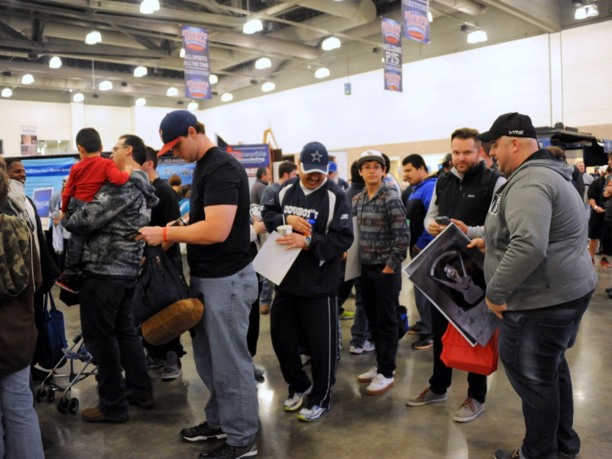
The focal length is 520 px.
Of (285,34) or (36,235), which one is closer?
(36,235)

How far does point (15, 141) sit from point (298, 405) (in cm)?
1898

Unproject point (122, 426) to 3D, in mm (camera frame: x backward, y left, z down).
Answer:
(-3242, 1130, 1217)

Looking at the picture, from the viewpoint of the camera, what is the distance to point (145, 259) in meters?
2.94

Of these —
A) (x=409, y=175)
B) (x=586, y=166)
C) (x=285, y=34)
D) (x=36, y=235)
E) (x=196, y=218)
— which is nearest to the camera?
(x=196, y=218)

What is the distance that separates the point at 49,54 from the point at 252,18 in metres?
5.52

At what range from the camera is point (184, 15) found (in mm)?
11465

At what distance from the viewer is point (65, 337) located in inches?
151

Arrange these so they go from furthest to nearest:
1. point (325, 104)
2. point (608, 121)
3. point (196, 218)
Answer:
point (325, 104) > point (608, 121) > point (196, 218)

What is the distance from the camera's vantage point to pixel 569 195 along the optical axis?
2.19 meters

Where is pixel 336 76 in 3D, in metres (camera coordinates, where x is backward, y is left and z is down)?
(-16.97, -1.00, -4.98)

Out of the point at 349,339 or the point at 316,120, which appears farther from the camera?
the point at 316,120

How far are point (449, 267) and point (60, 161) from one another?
6.22 metres

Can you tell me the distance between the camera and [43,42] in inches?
504

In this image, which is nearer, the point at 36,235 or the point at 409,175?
the point at 36,235

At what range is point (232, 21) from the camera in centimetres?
1194

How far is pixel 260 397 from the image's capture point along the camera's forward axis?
362 cm

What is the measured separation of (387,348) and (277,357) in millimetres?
782

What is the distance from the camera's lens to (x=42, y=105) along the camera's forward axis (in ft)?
63.3

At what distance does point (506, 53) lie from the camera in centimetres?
1292

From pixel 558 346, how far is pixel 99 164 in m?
2.65

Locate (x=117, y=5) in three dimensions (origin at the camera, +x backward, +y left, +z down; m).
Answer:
(-10.81, 3.88, -4.61)

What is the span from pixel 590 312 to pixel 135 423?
476cm
